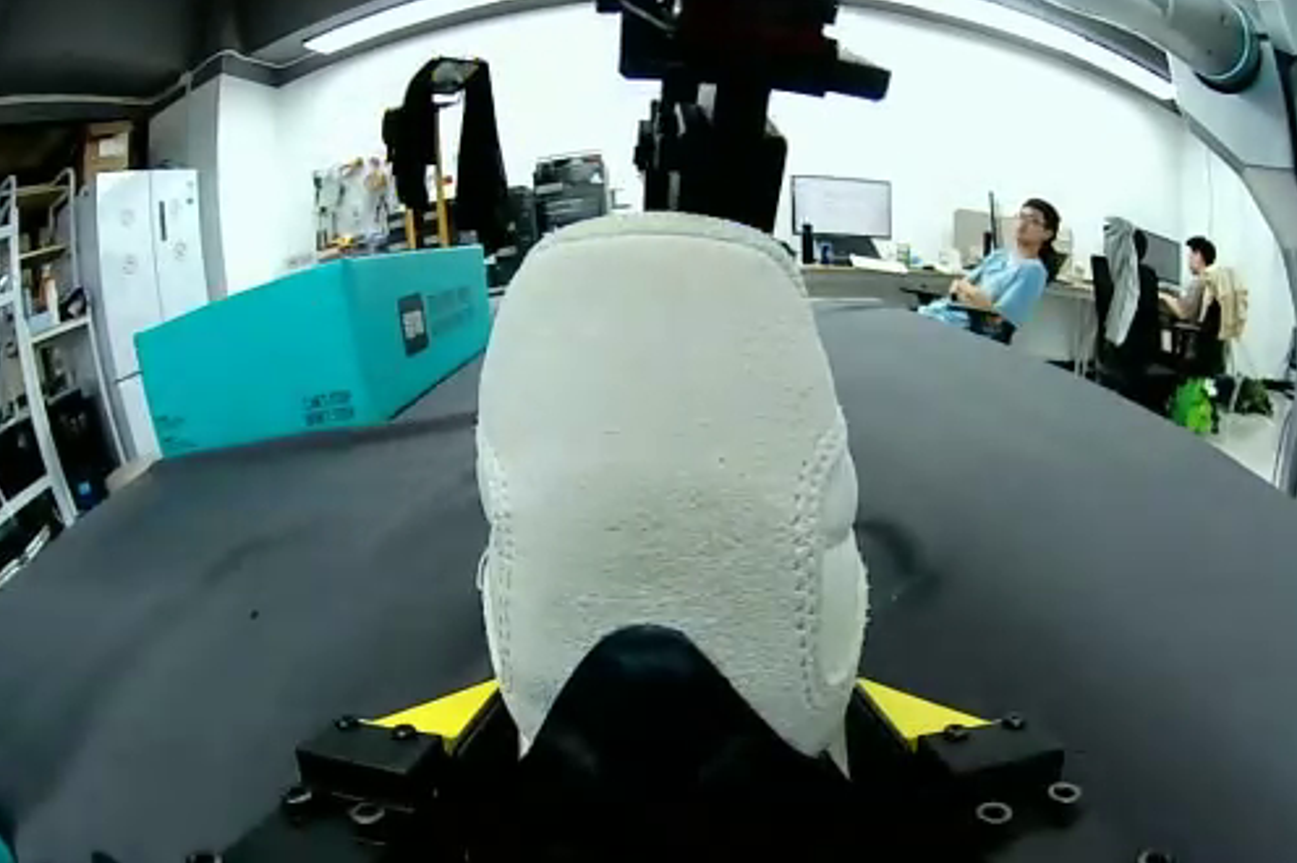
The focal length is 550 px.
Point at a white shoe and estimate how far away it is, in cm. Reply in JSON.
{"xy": [668, 474], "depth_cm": 7.7}
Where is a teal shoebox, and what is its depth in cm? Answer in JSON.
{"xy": [336, 343], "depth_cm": 35.9}
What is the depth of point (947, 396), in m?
0.394
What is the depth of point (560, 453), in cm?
7.8
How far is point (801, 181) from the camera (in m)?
2.750
